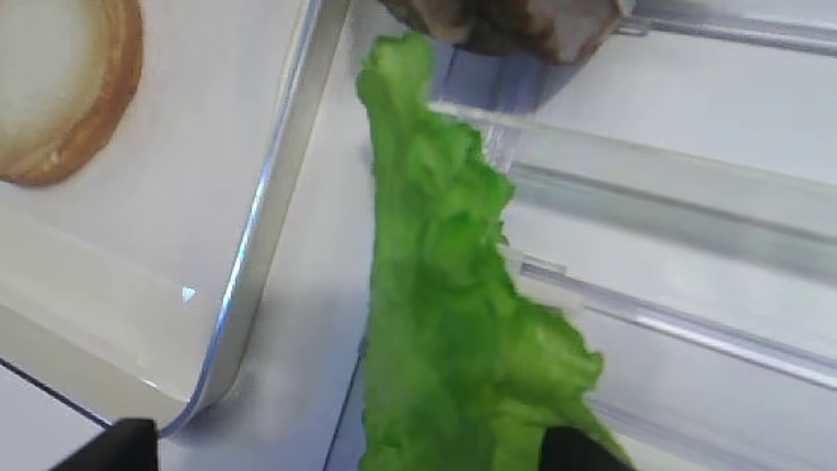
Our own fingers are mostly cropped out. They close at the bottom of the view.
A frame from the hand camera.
the tray seen at (110,283) left/right from fingers (millimetres; count right as positive): -93
the tray seen at (110,283) approach depth from the jaw tips (millimetres): 162
in-plane offset from the gripper's centerline to the lettuce seen at (472,369) (millimetres; count right and down as positive): (19, -15)
